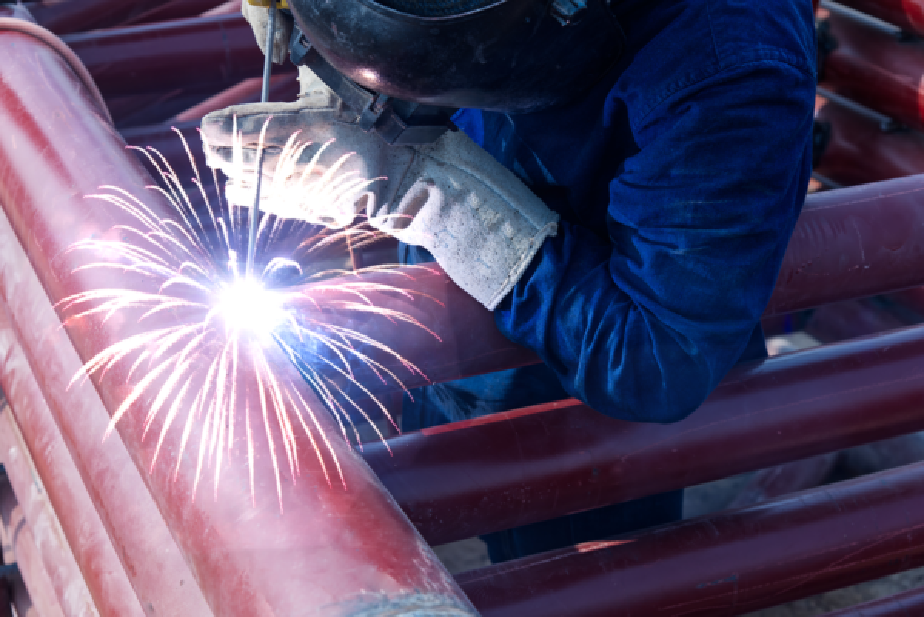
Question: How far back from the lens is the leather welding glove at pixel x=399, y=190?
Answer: From the viewpoint of this photo, the leather welding glove at pixel x=399, y=190 is 111.5 centimeters away.

